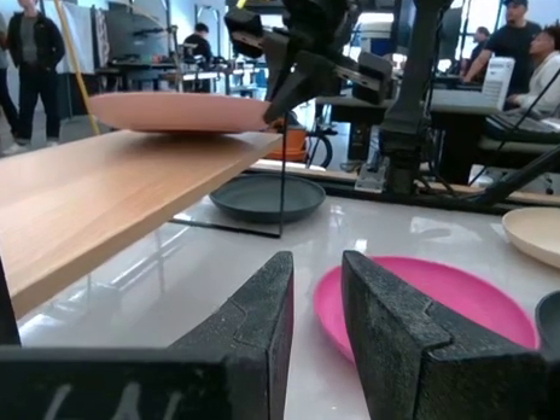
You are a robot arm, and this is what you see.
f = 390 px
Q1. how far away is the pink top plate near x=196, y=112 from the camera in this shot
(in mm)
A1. The camera is 380 millimeters from the pink top plate near x=196, y=112.

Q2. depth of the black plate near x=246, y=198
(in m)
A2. Depth: 0.669 meters.

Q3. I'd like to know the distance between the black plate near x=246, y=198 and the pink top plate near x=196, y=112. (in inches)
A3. approx 11.8 inches

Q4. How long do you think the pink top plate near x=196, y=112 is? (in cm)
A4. Probably 16.9 centimeters.

